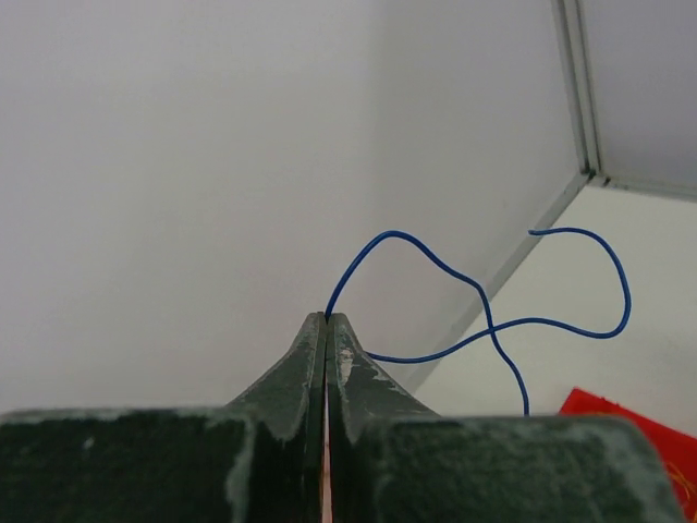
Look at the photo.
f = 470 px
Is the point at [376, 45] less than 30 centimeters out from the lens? no
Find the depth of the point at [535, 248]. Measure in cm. About 76.7 centimeters from the camera.
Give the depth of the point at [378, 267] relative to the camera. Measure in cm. About 60.5 centimeters.
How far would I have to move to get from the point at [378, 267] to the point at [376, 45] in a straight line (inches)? roughly 10.2 inches
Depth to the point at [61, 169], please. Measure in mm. Roughly 362 millimeters from the viewpoint.
